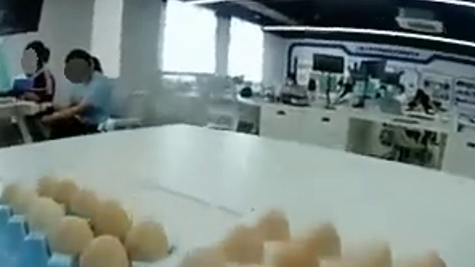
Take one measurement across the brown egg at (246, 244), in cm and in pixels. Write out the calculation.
Actual size ≈ 3.4 cm
Edges: (222, 244), (262, 244)
Apparent size = 262 − 222 = 40 px
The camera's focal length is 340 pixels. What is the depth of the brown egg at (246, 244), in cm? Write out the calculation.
Distance from the camera = focal length × actual size ÷ apparent size = 340 × 3.4 ÷ 40 = 28.9 cm
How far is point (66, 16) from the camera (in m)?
4.590
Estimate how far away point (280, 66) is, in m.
6.333
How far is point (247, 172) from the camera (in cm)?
67.4
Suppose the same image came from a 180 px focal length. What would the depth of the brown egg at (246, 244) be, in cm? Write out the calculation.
Distance from the camera = focal length × actual size ÷ apparent size = 180 × 3.4 ÷ 40 = 15.3 cm
